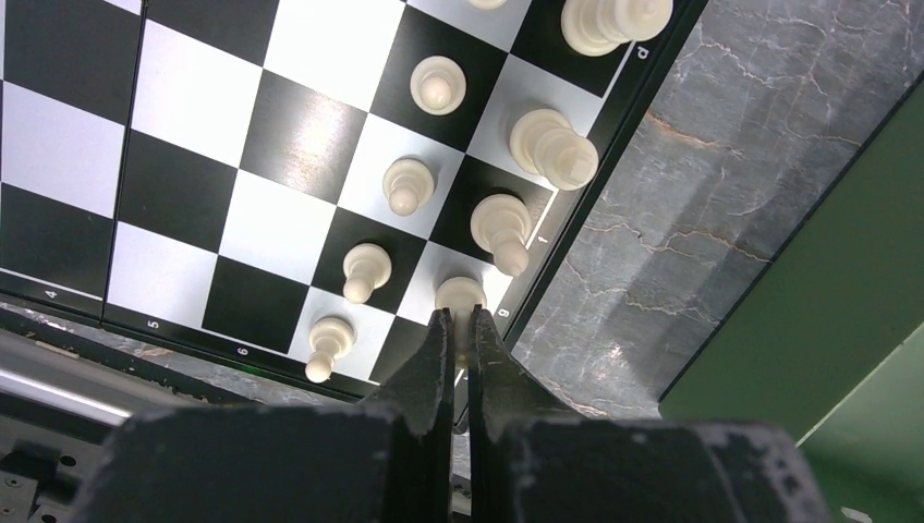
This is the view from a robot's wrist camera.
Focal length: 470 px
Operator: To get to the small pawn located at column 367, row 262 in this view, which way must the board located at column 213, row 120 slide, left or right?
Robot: Right
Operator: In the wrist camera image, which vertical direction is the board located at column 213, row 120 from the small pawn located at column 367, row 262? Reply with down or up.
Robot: Up
